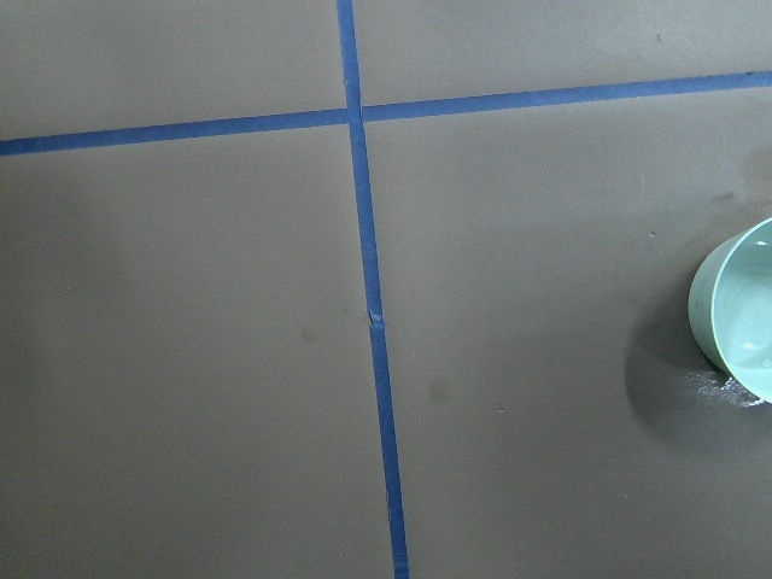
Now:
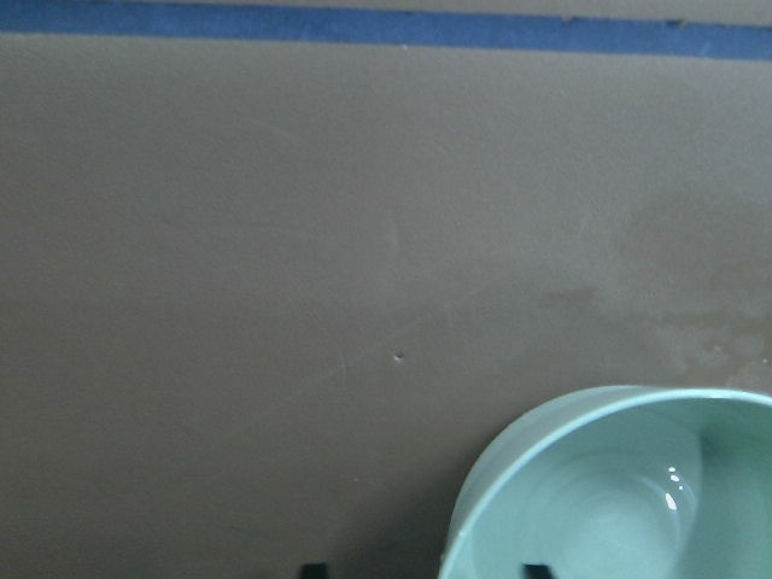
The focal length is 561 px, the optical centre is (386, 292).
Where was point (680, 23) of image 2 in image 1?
[752, 73]
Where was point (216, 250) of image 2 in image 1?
[567, 195]
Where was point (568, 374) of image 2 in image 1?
[727, 233]
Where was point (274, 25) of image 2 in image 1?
[583, 95]
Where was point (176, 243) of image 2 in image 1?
[550, 194]
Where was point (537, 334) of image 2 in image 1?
[711, 216]
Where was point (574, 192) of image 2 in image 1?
[719, 151]
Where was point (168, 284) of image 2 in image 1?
[548, 213]
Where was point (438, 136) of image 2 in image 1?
[657, 134]
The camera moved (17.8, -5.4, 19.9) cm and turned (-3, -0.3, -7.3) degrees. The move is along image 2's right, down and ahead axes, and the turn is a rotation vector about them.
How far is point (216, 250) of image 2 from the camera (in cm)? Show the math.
In image 1: (567, 195)
Lens distortion: small
Corrected for the turn = (567, 195) rotated by (3, 0.3, 7.3) degrees = (585, 189)
Shift in x = 585 − 216 = 369 px
Pixels from centre = 585 − 386 = 199 px
Depth = (focal length × move right − pixels from centre × move ahead) / shift = (561 × 17.8 − 199 × 19.9) / 369 = (9985.8 − 3960.1) / 369 = 6025.7 / 369 = 16.3 cm
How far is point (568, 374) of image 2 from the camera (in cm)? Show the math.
In image 1: (727, 233)
Lens distortion: small
Corrected for the turn = (727, 233) rotated by (3, 0.3, 7.3) degrees = (739, 247)
Shift in x = 739 − 568 = 171 px
Pixels from centre = 739 − 386 = 353 px
Depth = (focal length × move right − pixels from centre × move ahead) / shift = (561 × 17.8 − 353 × 19.9) / 171 = (9985.8 − 7024.7) / 171 = 2961.1 / 171 = 17.3 cm
